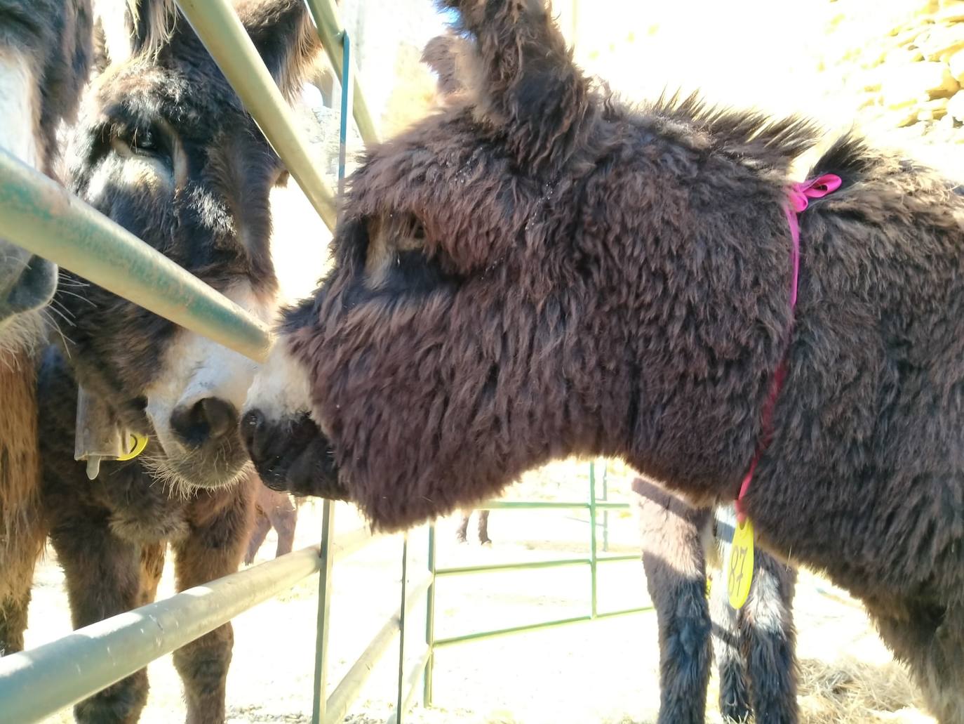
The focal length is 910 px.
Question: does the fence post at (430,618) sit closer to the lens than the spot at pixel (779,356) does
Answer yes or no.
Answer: no

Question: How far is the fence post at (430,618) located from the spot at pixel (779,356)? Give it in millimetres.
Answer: 2031 millimetres

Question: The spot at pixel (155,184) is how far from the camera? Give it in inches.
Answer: 73.7 inches

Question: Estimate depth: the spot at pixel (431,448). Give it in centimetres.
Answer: 142.9 centimetres

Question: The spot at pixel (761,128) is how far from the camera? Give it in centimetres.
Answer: 155.2 centimetres

